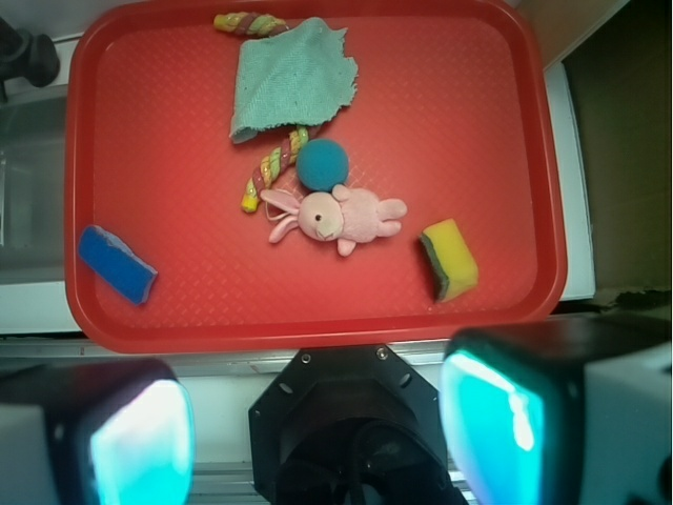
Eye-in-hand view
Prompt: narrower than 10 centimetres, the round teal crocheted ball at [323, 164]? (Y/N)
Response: Y

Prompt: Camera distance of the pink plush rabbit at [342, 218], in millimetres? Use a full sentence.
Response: The pink plush rabbit at [342, 218] appears at a camera distance of 277 millimetres.

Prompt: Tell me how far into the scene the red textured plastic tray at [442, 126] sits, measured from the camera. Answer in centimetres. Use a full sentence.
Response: Relative to the camera, the red textured plastic tray at [442, 126] sits at a depth of 30 centimetres.

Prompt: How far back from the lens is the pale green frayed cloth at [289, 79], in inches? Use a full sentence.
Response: Seen from the camera, the pale green frayed cloth at [289, 79] lies at a depth of 11 inches.

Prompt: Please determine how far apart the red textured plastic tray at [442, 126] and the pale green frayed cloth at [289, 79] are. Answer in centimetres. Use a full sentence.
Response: The distance of the red textured plastic tray at [442, 126] from the pale green frayed cloth at [289, 79] is about 14 centimetres.

